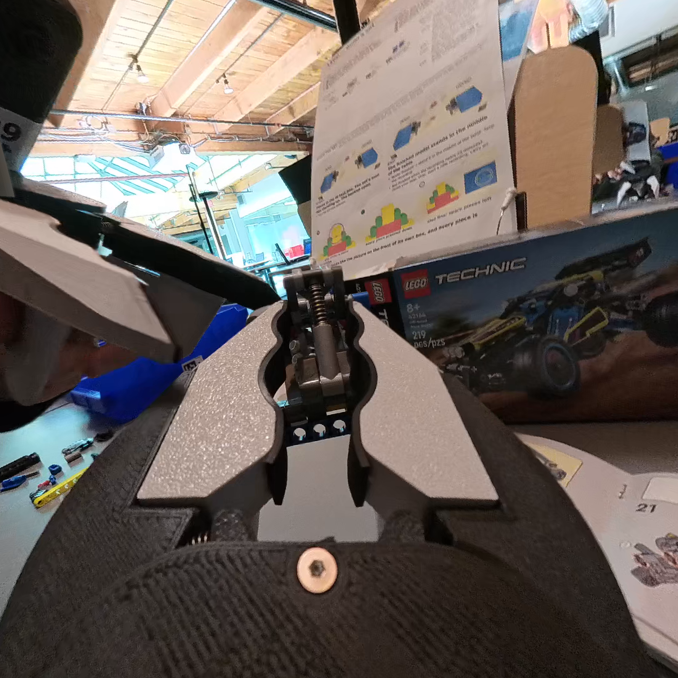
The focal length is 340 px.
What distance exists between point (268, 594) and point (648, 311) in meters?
0.281

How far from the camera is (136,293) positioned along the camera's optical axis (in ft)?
0.289

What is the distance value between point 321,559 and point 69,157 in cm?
652.0

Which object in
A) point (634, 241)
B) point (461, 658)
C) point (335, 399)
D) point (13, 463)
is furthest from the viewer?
point (13, 463)

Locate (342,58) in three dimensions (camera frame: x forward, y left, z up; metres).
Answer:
(0.553, -0.002, 0.463)

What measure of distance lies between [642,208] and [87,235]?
321 mm

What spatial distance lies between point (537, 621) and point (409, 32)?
23.95 inches

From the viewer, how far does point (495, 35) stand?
1.188ft

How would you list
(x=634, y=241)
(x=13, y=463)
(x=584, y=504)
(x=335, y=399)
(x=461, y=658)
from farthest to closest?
(x=13, y=463), (x=634, y=241), (x=584, y=504), (x=335, y=399), (x=461, y=658)

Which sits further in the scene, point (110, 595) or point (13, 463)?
point (13, 463)

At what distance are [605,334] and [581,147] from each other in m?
0.175

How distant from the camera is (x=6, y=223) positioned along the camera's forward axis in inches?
3.55

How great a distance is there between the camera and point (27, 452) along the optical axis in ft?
1.521

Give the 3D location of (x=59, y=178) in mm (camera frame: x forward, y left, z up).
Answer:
(4594, 4075, 2328)

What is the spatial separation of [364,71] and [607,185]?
126.8 cm

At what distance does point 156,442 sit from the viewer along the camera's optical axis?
0.071 metres

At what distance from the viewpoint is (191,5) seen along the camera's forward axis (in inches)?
129.91

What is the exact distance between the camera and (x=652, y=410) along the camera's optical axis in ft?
0.823

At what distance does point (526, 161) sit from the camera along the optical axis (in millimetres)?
331

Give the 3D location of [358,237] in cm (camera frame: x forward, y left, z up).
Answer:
(45.8, -2.2, 13.8)

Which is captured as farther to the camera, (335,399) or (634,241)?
(634,241)

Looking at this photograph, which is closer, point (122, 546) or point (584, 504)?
point (122, 546)

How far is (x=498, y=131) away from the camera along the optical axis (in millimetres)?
349
